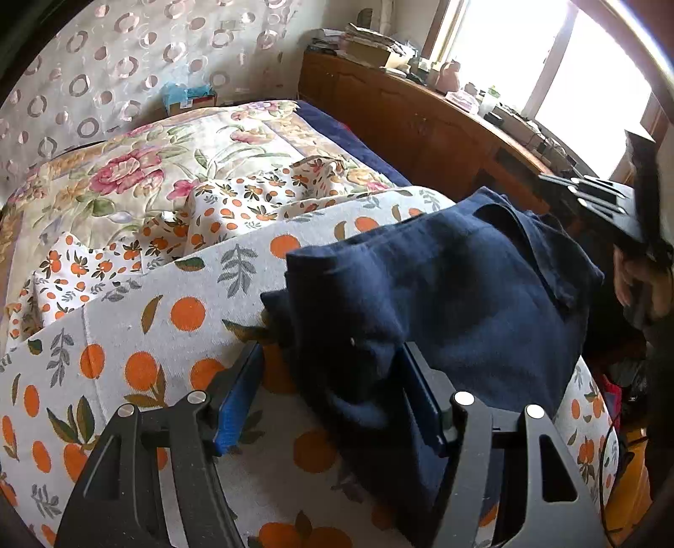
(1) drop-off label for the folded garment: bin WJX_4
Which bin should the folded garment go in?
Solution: bin WJX_4
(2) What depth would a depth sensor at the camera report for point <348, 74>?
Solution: It's 1.206 m away.
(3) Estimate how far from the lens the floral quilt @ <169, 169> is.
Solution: Close to 0.578 m.
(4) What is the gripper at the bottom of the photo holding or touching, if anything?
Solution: dark blue cloth
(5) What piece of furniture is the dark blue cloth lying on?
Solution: bed
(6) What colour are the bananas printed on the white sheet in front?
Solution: no bananas; they're orange fruits
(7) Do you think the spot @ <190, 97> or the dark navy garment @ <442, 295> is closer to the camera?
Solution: the dark navy garment
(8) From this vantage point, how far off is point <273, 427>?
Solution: About 0.105 m from the camera.
